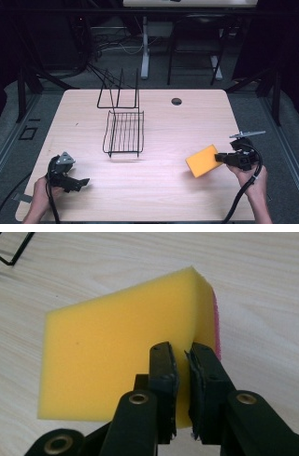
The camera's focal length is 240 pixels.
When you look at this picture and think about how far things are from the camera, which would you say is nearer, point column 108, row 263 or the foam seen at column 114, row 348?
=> the foam seen at column 114, row 348
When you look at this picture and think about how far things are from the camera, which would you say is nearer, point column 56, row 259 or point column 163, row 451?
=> point column 163, row 451
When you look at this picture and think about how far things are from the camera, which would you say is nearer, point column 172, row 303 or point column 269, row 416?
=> point column 269, row 416
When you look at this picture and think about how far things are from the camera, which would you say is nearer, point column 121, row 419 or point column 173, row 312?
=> point column 121, row 419
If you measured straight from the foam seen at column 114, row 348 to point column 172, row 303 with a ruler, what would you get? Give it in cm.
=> Looks like 4.6 cm.
